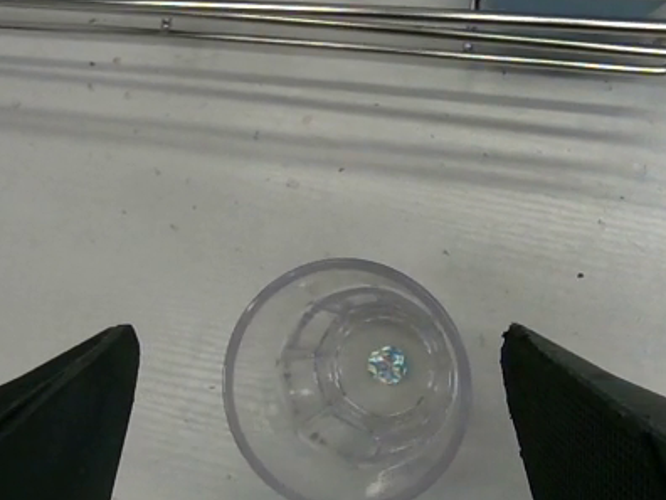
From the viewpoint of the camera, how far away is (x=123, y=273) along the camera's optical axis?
26.0 cm

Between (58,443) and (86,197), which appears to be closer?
(58,443)

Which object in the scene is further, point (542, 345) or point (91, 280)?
point (91, 280)

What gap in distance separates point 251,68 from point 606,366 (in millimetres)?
166

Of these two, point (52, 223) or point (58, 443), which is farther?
point (52, 223)

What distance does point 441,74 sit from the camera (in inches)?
9.32

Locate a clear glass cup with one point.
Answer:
(347, 382)

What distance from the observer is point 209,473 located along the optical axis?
0.243 metres

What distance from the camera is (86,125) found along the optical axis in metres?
0.271

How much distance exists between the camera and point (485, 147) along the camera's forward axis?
231 mm

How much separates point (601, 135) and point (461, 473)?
0.123 m

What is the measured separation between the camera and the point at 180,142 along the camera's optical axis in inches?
10.23

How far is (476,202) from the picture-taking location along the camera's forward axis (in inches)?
9.05

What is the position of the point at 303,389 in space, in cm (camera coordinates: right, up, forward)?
(-1.1, -5.0, 23.7)

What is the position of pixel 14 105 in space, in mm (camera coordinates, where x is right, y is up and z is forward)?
(-137, 62, 281)

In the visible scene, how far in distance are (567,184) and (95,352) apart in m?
0.162

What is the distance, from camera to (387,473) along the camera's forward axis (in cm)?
22.8

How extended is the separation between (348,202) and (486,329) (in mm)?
66
